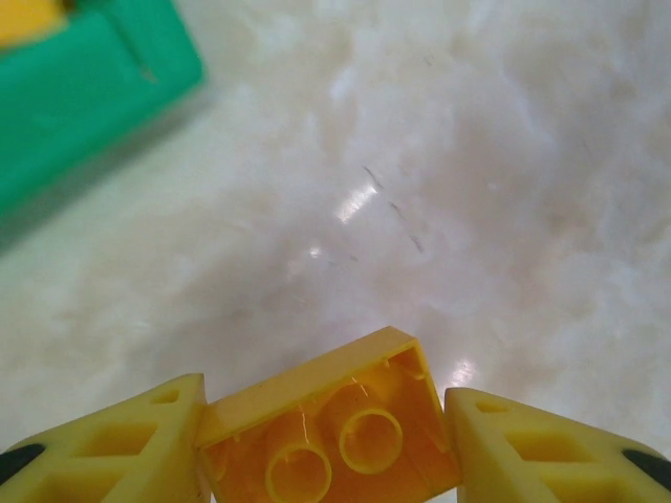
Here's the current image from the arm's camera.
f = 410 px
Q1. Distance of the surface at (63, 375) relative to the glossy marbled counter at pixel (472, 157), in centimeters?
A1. 16.4 centimeters

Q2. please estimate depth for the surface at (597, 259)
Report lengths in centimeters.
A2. 17.0 centimeters

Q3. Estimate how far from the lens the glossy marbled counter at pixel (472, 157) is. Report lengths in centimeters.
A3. 16.3 centimeters

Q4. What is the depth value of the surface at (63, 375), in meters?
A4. 0.128 meters

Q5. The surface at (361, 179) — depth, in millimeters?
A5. 153 millimeters

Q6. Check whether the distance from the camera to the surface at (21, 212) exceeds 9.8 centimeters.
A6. yes

